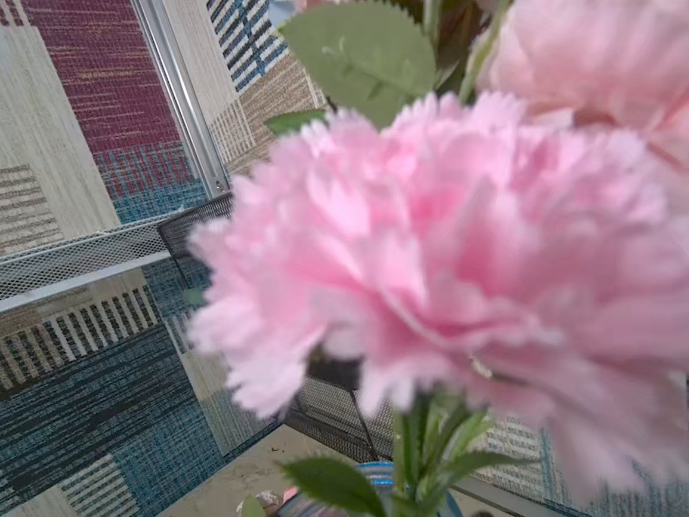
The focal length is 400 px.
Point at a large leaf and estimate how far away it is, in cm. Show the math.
Pixel: (362, 48)
Edge pixels: (319, 87), (409, 16)
Size in the image = sqrt((409 - 319)**2 + (87 - 16)**2) = 115 px
Real size ~ 3.0 cm
Depth = focal length * real size / size in the image = 400 * 3.0 / 115 = 10.4 cm
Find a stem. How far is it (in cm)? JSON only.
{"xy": [433, 8], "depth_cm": 10.5}
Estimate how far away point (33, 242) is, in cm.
55.4
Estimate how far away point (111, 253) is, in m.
0.576
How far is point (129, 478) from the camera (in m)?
0.643
